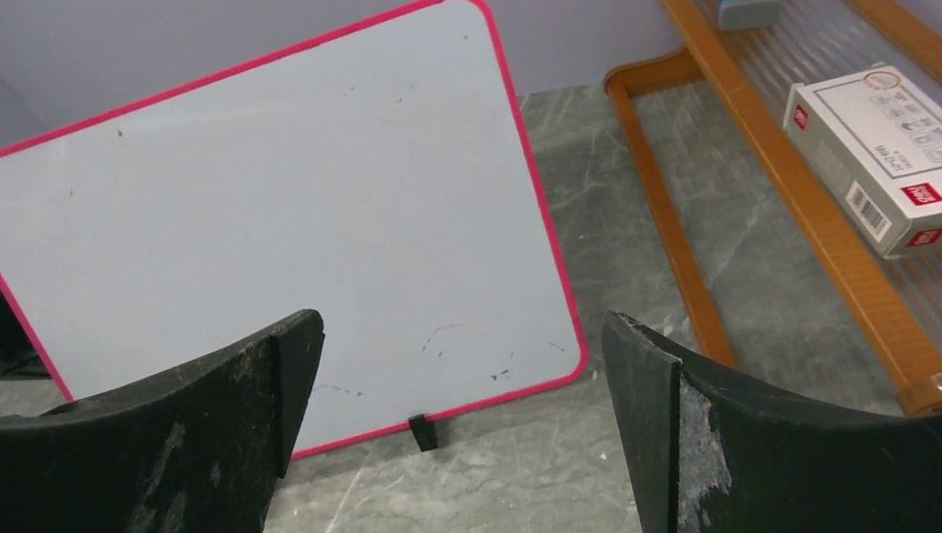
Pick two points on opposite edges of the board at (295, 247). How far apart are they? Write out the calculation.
Real size ≈ 41.5 cm
Edge pixels: (25, 325), (537, 179)
Size in pixels = √((537 − 25)² + (325 − 179)²) = 532 px
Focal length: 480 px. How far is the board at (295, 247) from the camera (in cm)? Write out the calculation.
Depth = focal length × real size / size in pixels = 480 × 41.5 / 532 = 37.4 cm
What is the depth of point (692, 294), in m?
0.409
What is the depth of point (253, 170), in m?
0.341
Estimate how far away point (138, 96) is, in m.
0.744
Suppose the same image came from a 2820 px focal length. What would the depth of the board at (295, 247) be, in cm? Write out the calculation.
Depth = focal length × real size / size in pixels = 2820 × 41.5 / 532 = 220.0 cm
